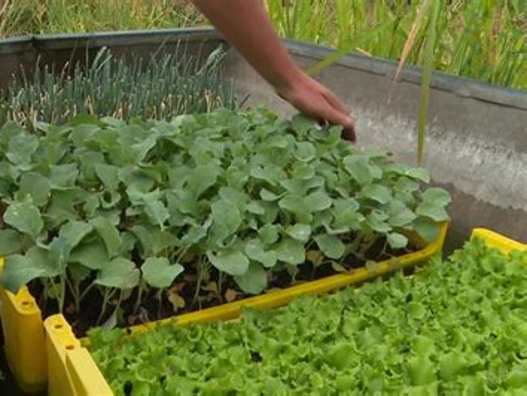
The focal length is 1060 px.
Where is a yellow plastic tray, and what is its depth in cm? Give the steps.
Pixel: (39, 344)
Opposite edges: (8, 335), (441, 246)
Span in the image = sqrt((441 - 8)^2 + (335 - 246)^2) = 442 px
Real span: about 54.0 cm
Depth = focal length * real span / span in the image = 1060 * 54.0 / 442 = 129.5 cm
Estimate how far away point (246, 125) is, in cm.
164.3
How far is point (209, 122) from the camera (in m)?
1.647
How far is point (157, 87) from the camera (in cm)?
182.7
